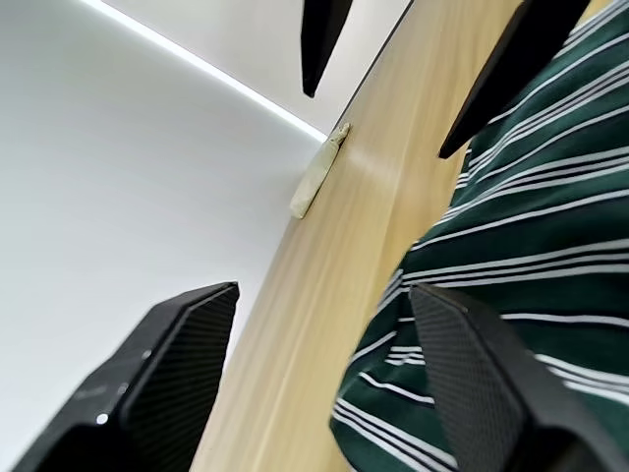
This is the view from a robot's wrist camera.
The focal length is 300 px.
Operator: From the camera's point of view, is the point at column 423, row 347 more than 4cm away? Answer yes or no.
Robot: Yes
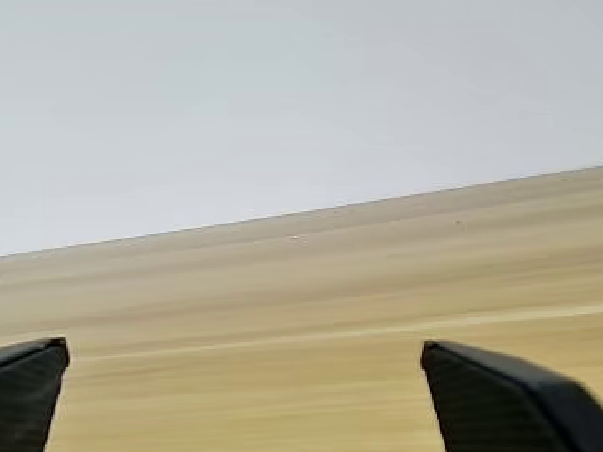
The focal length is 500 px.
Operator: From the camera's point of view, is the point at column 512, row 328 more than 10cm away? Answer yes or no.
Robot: Yes
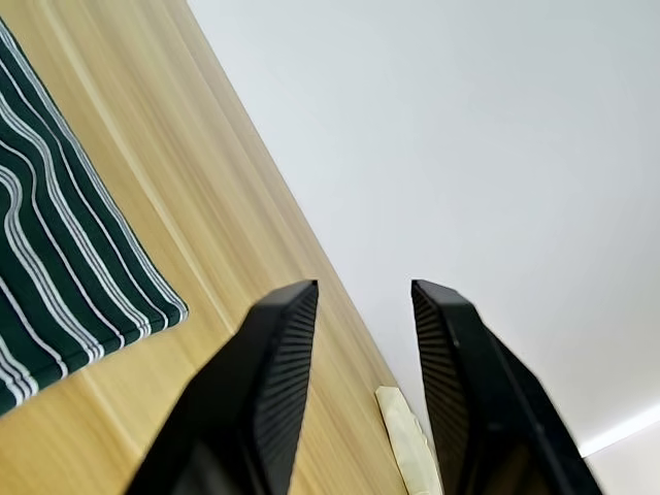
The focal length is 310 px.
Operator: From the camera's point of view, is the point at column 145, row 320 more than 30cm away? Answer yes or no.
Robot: No
